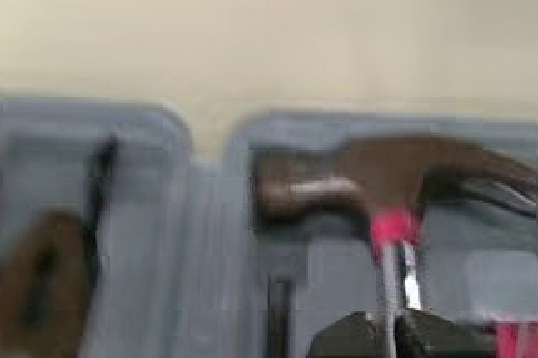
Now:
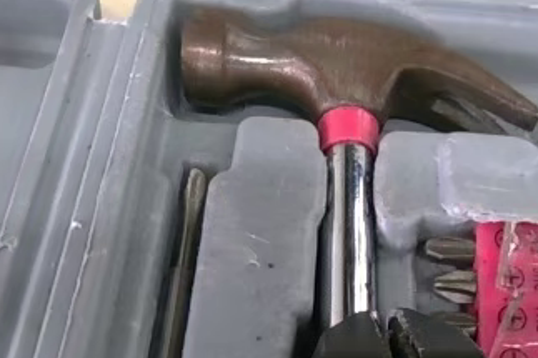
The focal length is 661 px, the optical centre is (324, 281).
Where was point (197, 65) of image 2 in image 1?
[271, 194]
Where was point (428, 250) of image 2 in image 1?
hidden
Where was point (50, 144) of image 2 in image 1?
[170, 268]
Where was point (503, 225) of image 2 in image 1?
[518, 324]
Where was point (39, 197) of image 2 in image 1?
[167, 312]
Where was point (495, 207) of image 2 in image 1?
[511, 309]
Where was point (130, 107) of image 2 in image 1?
[228, 236]
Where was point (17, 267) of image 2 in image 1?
out of view
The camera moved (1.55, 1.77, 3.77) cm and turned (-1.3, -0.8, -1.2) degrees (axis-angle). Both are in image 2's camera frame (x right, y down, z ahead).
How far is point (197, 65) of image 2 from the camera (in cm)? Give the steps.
In image 1: (271, 194)
Lens distortion: small
Without the rotation = (271, 194) rotated by (1.3, 0.8, 1.2) degrees = (282, 178)
Disparity in y = 178 − 65 = 113 px
Pixels from centre = 178 − 281 = -103 px
Depth = (focal length × move down − pixels from centre × move ahead) / disparity = (661 × 1.77 − (-103) × 3.77) / 113 = (1169.97 − (-388.31)) / 113 = 1558.28 / 113 = 13.8 cm
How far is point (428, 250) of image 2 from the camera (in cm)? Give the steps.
In image 1: hidden, so can't triangulate
Depth by eye ≈ 12.0 cm
